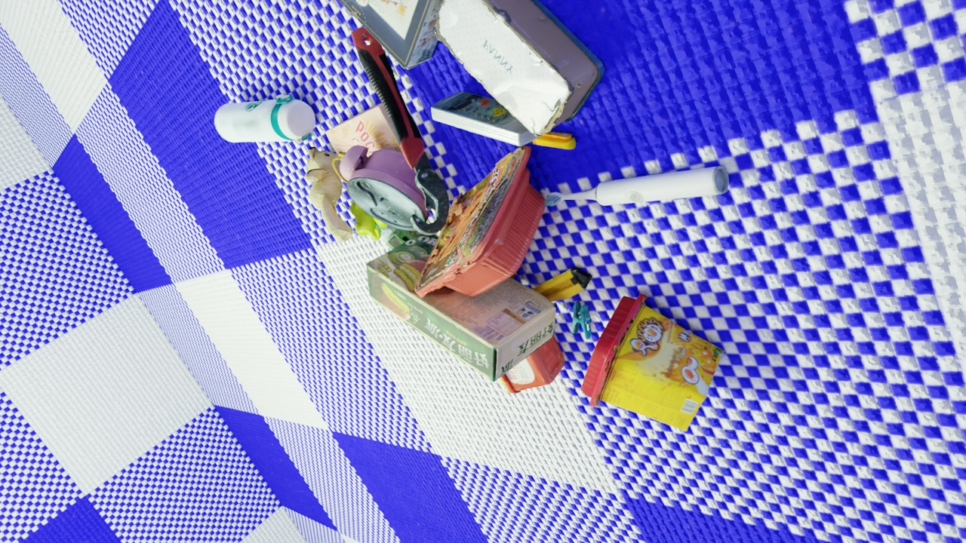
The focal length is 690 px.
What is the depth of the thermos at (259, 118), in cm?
110.6
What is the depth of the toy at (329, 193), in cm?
104.9
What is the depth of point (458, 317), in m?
0.86
